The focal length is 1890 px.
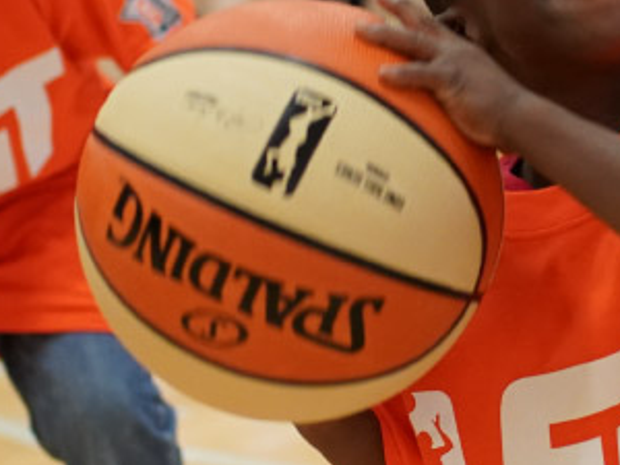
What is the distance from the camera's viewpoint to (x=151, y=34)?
7.86ft

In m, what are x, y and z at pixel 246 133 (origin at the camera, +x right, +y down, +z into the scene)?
(-0.05, -0.08, 1.44)

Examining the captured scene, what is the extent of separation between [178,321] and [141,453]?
2.64 feet

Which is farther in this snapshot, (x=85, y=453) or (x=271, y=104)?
(x=85, y=453)

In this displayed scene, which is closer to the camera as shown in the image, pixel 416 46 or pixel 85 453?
pixel 416 46

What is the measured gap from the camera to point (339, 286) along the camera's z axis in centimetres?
143

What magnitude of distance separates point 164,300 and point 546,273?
375mm

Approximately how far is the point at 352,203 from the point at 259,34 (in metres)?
0.18

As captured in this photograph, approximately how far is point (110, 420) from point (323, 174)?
2.90ft

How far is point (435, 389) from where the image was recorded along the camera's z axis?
5.60 ft

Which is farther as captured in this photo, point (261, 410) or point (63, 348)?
point (63, 348)

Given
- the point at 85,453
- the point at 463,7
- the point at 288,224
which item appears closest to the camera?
the point at 288,224

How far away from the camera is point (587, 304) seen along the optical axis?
65.0 inches

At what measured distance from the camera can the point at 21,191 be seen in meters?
2.43

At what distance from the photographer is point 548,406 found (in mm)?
1670

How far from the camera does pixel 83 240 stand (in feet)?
5.14

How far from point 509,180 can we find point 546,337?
0.18 metres

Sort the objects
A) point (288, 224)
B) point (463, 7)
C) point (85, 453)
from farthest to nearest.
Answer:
point (85, 453), point (463, 7), point (288, 224)

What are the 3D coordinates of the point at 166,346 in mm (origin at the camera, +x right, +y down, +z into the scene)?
(-113, 90, 1494)

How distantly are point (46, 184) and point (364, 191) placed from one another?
109 cm

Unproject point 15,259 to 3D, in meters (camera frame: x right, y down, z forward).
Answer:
(-0.37, 0.03, 2.39)

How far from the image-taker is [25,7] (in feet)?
7.69

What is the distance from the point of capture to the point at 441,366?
1.71 m
